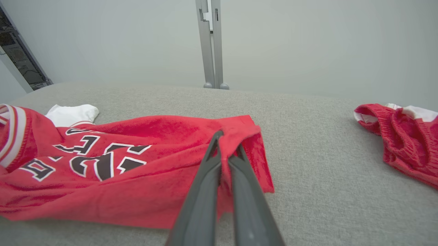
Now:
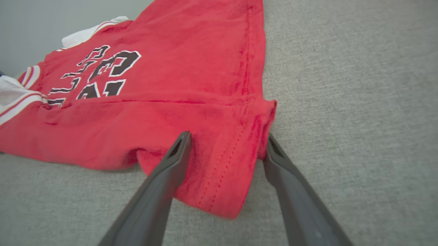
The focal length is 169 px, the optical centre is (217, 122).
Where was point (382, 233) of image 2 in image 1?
out of view
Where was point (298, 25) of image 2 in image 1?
[328, 192]
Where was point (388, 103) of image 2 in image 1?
out of view
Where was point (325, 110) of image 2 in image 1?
out of view
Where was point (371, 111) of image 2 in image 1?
out of view
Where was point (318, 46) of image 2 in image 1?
[343, 231]
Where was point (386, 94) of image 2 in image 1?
out of view
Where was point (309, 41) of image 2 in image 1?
[336, 220]
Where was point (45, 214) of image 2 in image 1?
out of view
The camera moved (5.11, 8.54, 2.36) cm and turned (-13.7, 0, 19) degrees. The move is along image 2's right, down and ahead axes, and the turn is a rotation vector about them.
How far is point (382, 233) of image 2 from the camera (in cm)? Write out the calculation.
Match in image 1: out of view, so can't triangulate
Depth by eye ≈ 7.5 cm
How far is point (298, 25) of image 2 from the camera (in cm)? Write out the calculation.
Match in image 1: (328, 192)
Lens distortion: small
Without the rotation = (328, 192) rotated by (13.7, 0, -19) degrees = (333, 112)
Parallax in y = 112 − 25 = 87 px
Pixels from centre = 112 − 122 = -10 px
Depth = (focal length × move down − pixels from centre × move ahead) ÷ parallax = (169 × 8.54 − (-10) × 2.36) ÷ 87 = (1443.26 − (-23.6)) ÷ 87 = 1466.86 ÷ 87 = 16.9 cm
